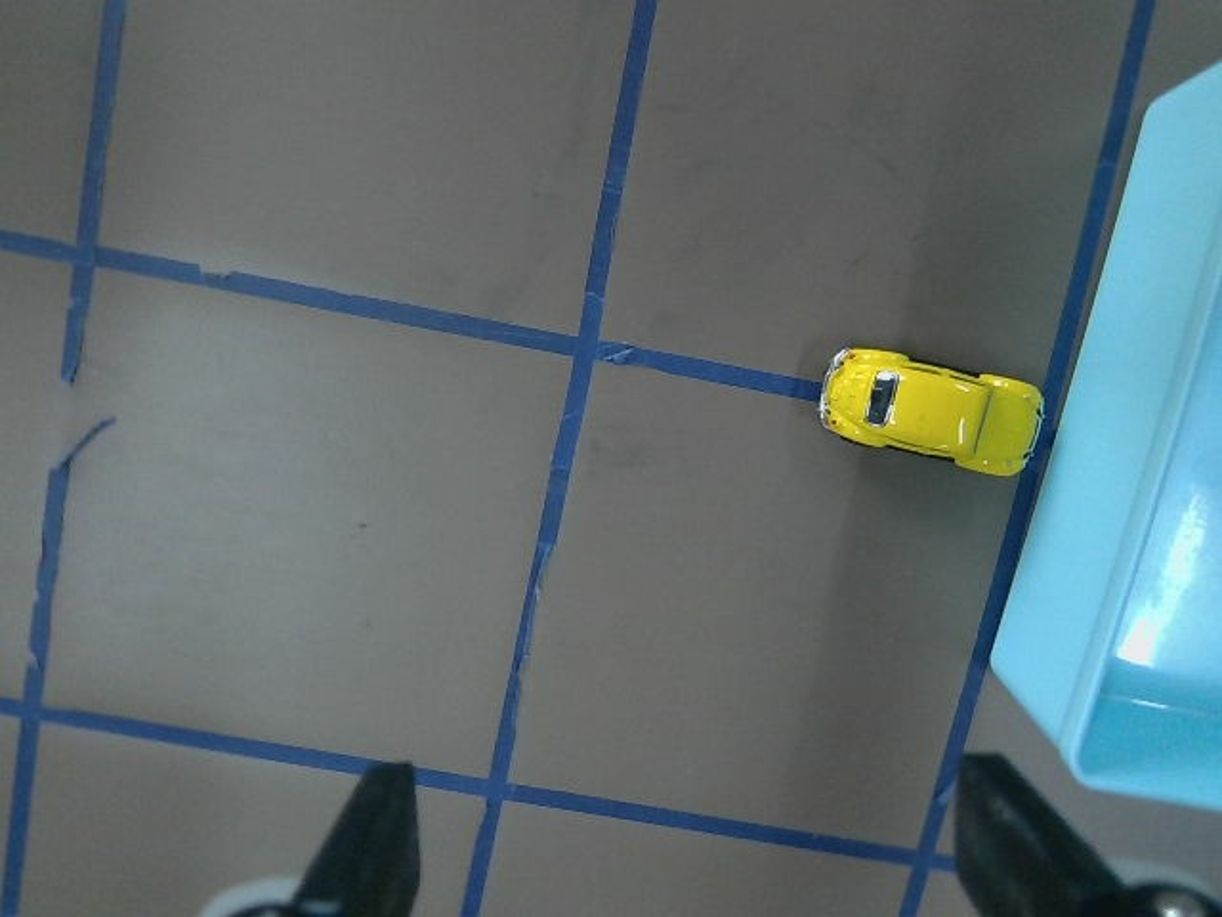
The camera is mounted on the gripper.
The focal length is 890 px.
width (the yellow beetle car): 40 mm.
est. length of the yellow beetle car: 107 mm.
